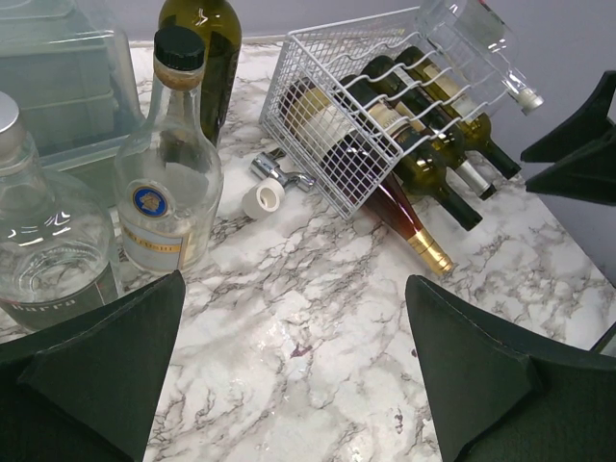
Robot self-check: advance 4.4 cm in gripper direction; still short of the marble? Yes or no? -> Yes.
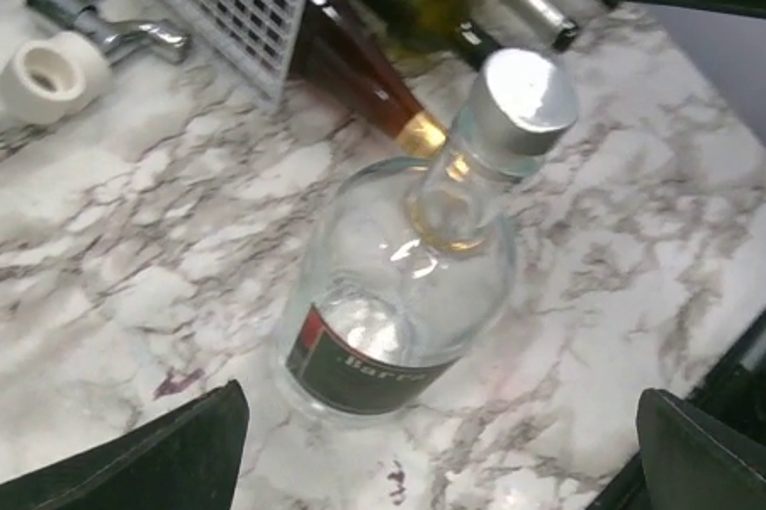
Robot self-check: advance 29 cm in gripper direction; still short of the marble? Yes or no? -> No.
